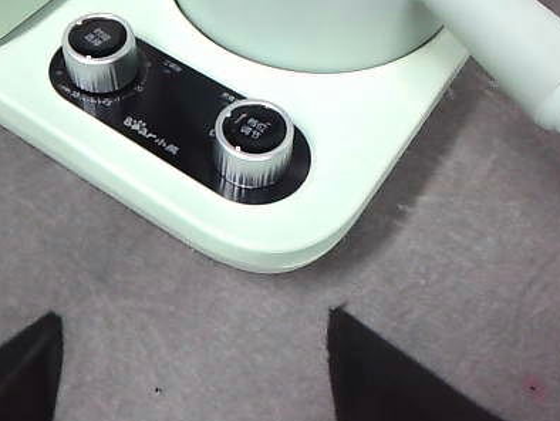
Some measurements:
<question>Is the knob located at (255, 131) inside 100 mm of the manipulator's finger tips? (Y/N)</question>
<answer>N</answer>
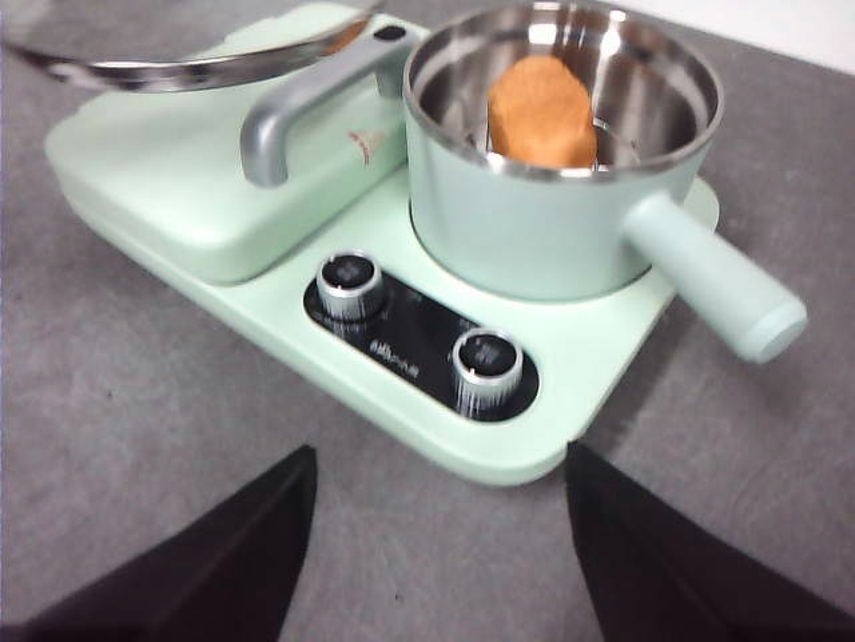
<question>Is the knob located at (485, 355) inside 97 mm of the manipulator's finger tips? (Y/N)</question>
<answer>N</answer>
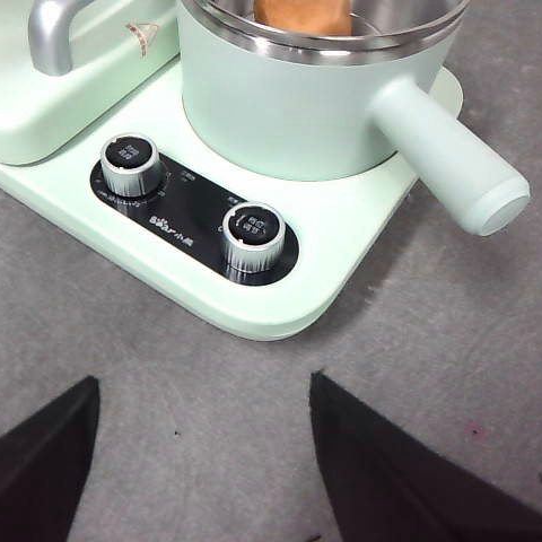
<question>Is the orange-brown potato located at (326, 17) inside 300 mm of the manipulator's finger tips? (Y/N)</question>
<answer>Y</answer>
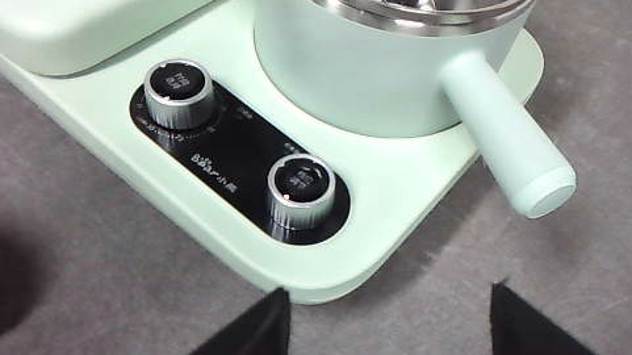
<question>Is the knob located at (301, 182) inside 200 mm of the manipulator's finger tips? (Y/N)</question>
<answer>Y</answer>
